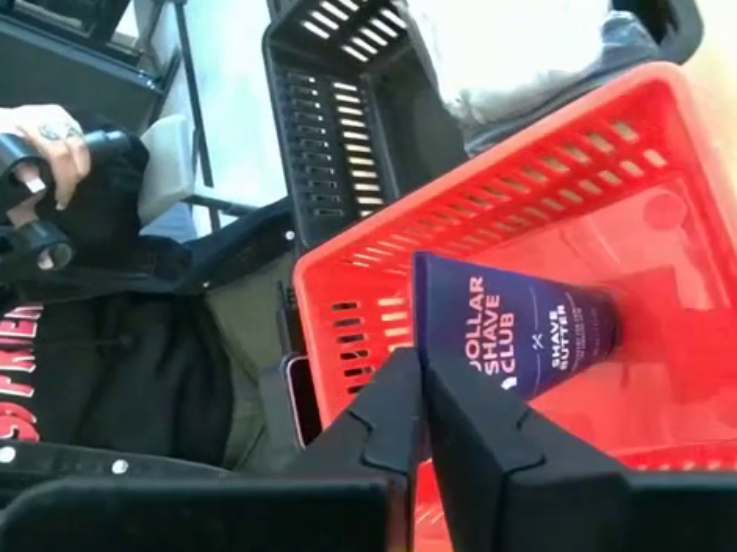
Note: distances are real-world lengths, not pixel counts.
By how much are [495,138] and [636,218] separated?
0.05m

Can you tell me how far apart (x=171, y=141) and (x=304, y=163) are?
38.3cm

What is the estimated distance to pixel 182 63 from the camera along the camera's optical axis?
2.16 m

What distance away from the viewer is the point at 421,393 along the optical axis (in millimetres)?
89

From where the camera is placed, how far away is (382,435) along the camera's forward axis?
6.7 centimetres

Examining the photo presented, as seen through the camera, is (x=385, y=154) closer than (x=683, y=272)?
No

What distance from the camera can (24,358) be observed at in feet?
1.58

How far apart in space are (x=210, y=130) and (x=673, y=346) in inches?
78.81

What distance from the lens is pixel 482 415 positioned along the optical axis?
0.07 meters

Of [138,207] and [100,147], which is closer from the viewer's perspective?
[100,147]

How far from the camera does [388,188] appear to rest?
0.777 ft

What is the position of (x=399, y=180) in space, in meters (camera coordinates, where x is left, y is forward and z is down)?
(-0.015, 0.237, -0.045)

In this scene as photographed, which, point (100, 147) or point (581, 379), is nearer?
point (581, 379)

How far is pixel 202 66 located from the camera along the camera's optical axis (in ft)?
6.52

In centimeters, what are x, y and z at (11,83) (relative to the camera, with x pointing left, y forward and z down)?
(148.5, 212.8, -80.1)

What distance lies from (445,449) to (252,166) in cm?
173.9

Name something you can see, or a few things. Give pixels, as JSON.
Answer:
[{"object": "red basket", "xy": [683, 182]}, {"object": "dark blue tube", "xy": [520, 343]}]

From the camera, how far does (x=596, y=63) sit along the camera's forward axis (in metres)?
0.14
